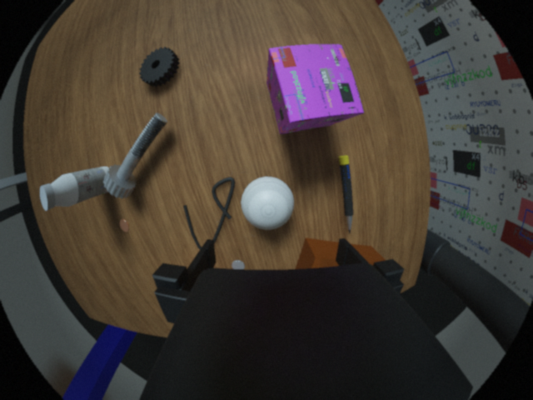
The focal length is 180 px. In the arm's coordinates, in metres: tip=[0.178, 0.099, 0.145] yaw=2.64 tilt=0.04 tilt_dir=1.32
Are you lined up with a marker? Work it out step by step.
Marker: at (346, 189)
Where the gripper would land: (273, 225)
Gap right in the image ~ 0.094 m
Gap up in the image ~ 0.030 m
Image right, in the arm's axes = (cos(yaw), sin(yaw)) = (cos(2.64), sin(2.64)) = (-0.877, 0.481)
Image up, in the arm's axes = (-sin(yaw), cos(yaw)) = (-0.481, -0.877)
Move = gap right * image right + gap up * image up = 0.094 * (-0.877, 0.481) + 0.030 * (-0.481, -0.877) = (-0.097, 0.019) m
New position = tip + move = (0.178, 0.099) + (-0.097, 0.019) = (0.081, 0.118) m
Distance to move = sqrt((-0.097)**2 + 0.019**2) = 0.099 m
Lined up (within 0.02 m)? 0.099 >= 0.02, so no
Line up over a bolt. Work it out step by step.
Bolt: at (121, 178)
Where the gripper would land: (273, 225)
Gap right in the image ~ -0.196 m
Gap up in the image ~ 0.048 m
Image right, in the arm's axes = (cos(yaw), sin(yaw)) = (cos(2.64), sin(2.64)) = (-0.877, 0.481)
Image up, in the arm's axes = (-sin(yaw), cos(yaw)) = (-0.481, -0.877)
Move = gap right * image right + gap up * image up = -0.196 * (-0.877, 0.481) + 0.048 * (-0.481, -0.877) = (0.149, -0.136) m
New position = tip + move = (0.178, 0.099) + (0.149, -0.136) = (0.327, -0.037) m
Distance to move = sqrt(0.149**2 + (-0.136)**2) = 0.202 m
Lined up to begin with (within 0.02 m)? 0.202 >= 0.02, so no
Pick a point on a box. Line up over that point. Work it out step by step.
Box: at (311, 87)
Where the gripper would land: (273, 225)
Gap right in the image ~ 0.025 m
Gap up in the image ~ 0.123 m
Image right, in the arm's axes = (cos(yaw), sin(yaw)) = (cos(2.64), sin(2.64)) = (-0.877, 0.481)
Image up, in the arm's axes = (-sin(yaw), cos(yaw)) = (-0.481, -0.877)
Move = gap right * image right + gap up * image up = 0.025 * (-0.877, 0.481) + 0.123 * (-0.481, -0.877) = (-0.081, -0.096) m
New position = tip + move = (0.178, 0.099) + (-0.081, -0.096) = (0.097, 0.003) m
Distance to move = sqrt((-0.081)**2 + (-0.096)**2) = 0.126 m
Lined up to begin with (within 0.02 m)? 0.126 >= 0.02, so no
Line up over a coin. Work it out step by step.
Coin: at (238, 265)
Where the gripper would land: (273, 225)
Gap right in the image ~ -0.045 m
Gap up in the image ~ -0.085 m
Image right, in the arm's axes = (cos(yaw), sin(yaw)) = (cos(2.64), sin(2.64)) = (-0.877, 0.481)
Image up, in the arm's axes = (-sin(yaw), cos(yaw)) = (-0.481, -0.877)
Move = gap right * image right + gap up * image up = -0.045 * (-0.877, 0.481) + (-0.085) * (-0.481, -0.877) = (0.080, 0.053) m
New position = tip + move = (0.178, 0.099) + (0.080, 0.053) = (0.258, 0.152) m
Distance to move = sqrt(0.080**2 + 0.053**2) = 0.096 m
Lined up to begin with (within 0.02 m)? 0.096 >= 0.02, so no
